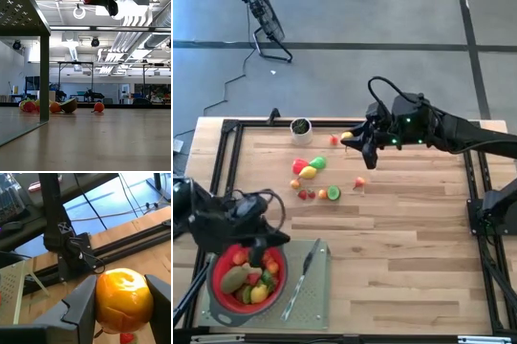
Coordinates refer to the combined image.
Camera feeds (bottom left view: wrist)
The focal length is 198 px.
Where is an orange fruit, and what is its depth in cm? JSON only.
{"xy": [123, 294], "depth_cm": 8.5}
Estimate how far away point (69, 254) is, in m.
0.60
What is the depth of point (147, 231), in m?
0.69
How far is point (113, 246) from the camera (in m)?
0.68
